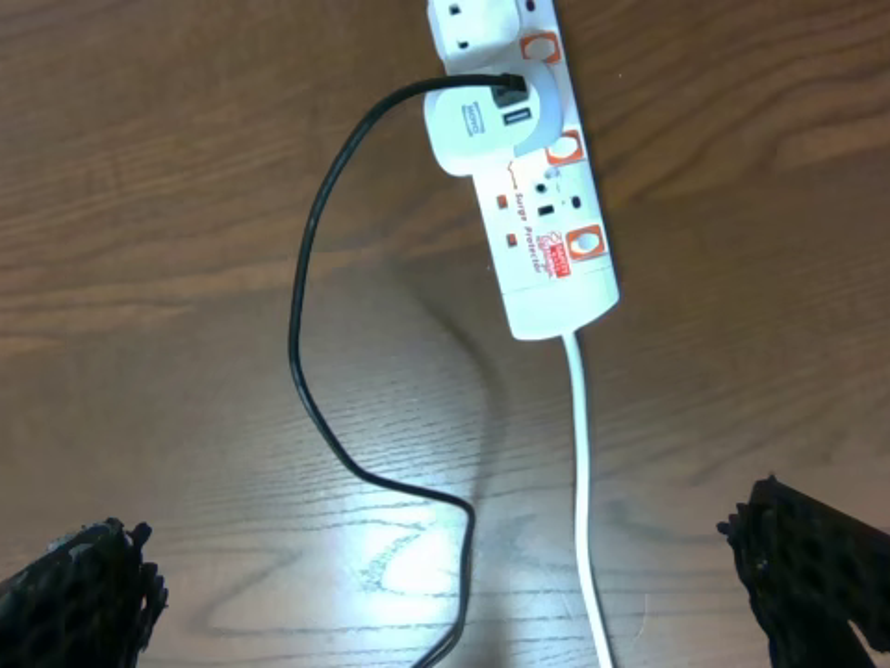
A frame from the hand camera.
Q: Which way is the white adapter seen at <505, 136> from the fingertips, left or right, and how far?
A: Right 0.044 metres
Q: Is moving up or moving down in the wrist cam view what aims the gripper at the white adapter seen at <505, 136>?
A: Up
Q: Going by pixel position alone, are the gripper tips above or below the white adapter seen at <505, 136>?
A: Below
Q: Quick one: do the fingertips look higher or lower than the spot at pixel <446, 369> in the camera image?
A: Lower
